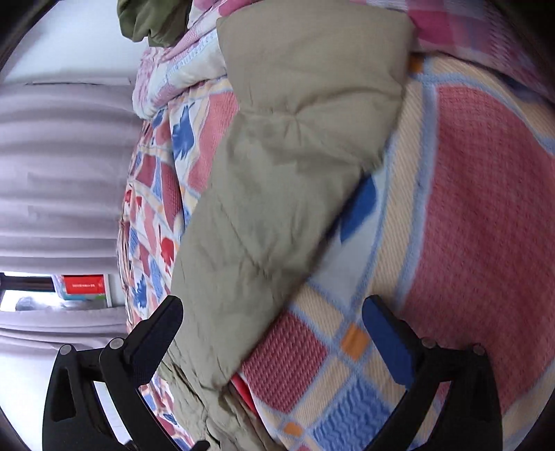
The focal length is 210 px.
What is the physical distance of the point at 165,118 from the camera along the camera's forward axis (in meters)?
0.420

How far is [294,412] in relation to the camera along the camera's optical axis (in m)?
0.136

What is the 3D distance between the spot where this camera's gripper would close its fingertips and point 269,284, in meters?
0.011

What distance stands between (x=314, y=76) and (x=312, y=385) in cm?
20.8

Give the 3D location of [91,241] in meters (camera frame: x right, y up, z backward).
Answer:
(-0.919, -0.024, -0.803)

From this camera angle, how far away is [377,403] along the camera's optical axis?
8.3 centimetres

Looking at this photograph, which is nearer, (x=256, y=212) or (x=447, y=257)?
(x=447, y=257)

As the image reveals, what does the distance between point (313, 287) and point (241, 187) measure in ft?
0.306

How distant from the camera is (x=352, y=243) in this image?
10.9 centimetres

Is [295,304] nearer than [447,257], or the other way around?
[447,257]

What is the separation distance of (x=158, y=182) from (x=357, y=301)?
48.1 centimetres

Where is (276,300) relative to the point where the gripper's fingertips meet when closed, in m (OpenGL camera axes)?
(0.002, -0.006, -0.010)

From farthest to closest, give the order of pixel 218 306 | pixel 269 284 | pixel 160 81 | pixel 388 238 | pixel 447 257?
1. pixel 160 81
2. pixel 218 306
3. pixel 269 284
4. pixel 388 238
5. pixel 447 257

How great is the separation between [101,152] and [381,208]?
1.142m

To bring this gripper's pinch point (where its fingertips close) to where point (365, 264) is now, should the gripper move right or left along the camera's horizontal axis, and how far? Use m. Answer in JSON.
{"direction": "right", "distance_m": 0.047}

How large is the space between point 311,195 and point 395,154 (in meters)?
0.055

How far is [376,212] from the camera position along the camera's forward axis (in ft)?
0.321

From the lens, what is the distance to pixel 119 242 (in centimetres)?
81.0

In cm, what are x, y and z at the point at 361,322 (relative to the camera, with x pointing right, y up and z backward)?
(5.0, -4.7, -10.4)

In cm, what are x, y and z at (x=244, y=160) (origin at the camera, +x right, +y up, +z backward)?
(-2.2, 6.2, -16.4)

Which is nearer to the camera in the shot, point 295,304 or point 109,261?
point 295,304

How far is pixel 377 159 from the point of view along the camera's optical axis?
0.095 m

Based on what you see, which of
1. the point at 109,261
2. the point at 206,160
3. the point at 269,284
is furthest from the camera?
the point at 109,261

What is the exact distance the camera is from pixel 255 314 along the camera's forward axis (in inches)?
5.70

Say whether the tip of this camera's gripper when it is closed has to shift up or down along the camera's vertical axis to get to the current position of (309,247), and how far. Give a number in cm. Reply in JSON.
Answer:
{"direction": "up", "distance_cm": 3.1}

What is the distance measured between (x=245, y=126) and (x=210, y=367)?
243 mm

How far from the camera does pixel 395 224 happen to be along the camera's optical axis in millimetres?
90
